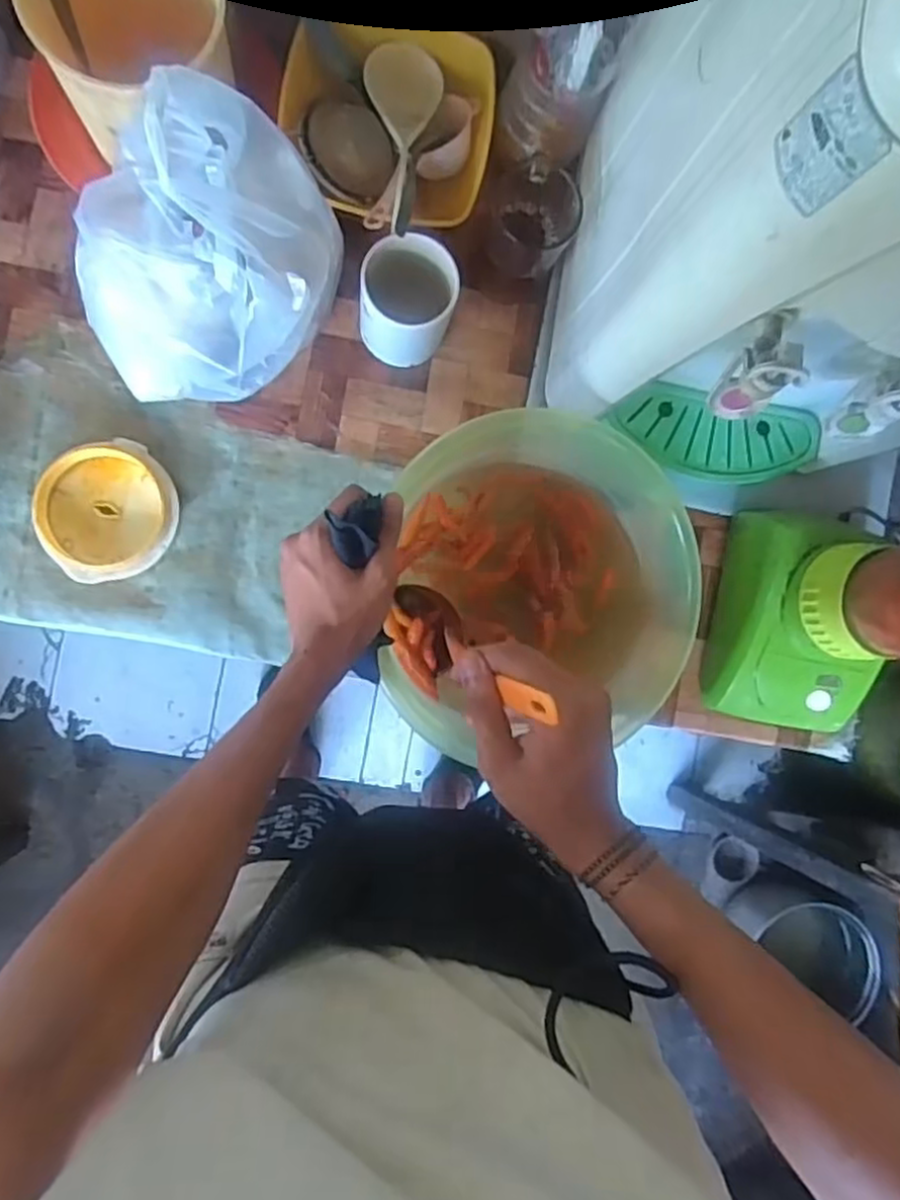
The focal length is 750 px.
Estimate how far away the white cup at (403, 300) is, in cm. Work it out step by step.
Endpoints: (409, 232), (409, 368)
Real size ≈ 12.1 cm
Size in pixels = 368 - 232 = 136 px
Distance = focal length × real size / size in pixels = 750 × 12.1 / 136 = 66.7 cm
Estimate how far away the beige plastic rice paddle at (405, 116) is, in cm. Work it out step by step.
Endpoints: (379, 45), (396, 233)
Real size ≈ 16.2 cm
Size in pixels = √((396 - 379)² + (233 - 45)²) = 189 px
Distance = focal length × real size / size in pixels = 750 × 16.2 / 189 = 64.3 cm
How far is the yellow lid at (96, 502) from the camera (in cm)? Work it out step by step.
Endpoints: (31, 511), (180, 511)
Real size ≈ 13.2 cm
Size in pixels = 180 - 31 = 149 px
Distance = focal length × real size / size in pixels = 750 × 13.2 / 149 = 66.4 cm
